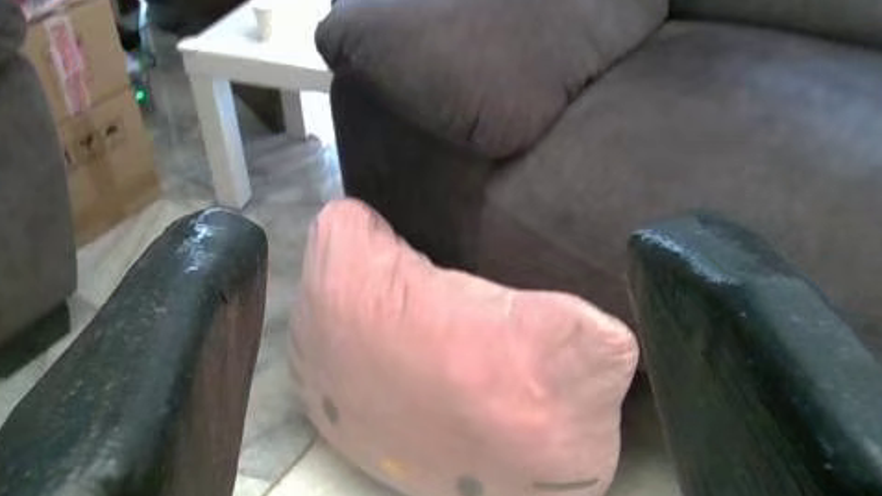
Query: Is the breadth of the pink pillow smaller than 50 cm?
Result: yep
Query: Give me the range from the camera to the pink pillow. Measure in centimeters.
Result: 76.0 cm
